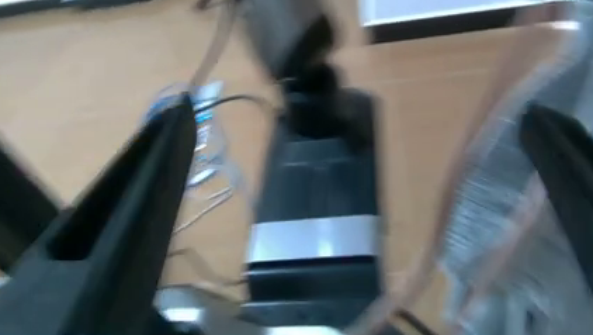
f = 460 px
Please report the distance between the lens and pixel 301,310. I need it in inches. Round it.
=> 18 in
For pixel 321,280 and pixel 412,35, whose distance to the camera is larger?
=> Pixel 412,35
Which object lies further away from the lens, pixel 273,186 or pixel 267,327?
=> Pixel 273,186
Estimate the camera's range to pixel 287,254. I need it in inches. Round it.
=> 19 in
